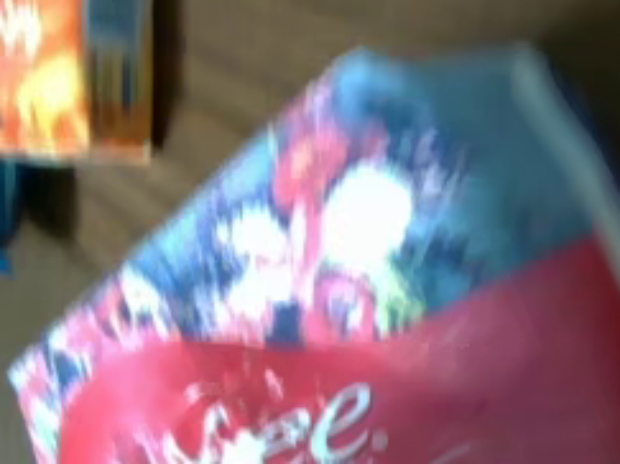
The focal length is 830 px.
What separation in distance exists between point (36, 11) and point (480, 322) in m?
0.155

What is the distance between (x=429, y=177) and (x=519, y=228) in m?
0.013

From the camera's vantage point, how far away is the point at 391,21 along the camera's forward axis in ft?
0.586

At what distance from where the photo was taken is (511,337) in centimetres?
9.9

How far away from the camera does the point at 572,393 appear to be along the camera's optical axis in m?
0.096

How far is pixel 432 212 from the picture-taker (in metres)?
0.104

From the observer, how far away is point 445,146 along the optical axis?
0.106 meters

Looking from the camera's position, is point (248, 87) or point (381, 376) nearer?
point (381, 376)

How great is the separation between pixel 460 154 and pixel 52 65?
0.444 feet

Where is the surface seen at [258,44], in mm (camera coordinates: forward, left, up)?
(206, 11, 44)

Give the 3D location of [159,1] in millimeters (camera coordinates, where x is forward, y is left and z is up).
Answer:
(233, 39, 61)

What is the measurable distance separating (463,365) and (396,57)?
0.094m

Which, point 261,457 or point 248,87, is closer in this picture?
point 261,457

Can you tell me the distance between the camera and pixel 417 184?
10.5cm

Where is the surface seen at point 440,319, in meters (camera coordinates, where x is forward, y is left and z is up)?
(0.102, -0.016, -0.011)

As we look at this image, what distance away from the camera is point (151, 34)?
0.220 metres

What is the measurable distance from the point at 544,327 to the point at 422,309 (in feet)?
0.050

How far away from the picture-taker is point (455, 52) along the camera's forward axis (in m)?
0.167

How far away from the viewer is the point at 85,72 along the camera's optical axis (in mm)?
206

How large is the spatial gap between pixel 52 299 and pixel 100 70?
0.305 feet
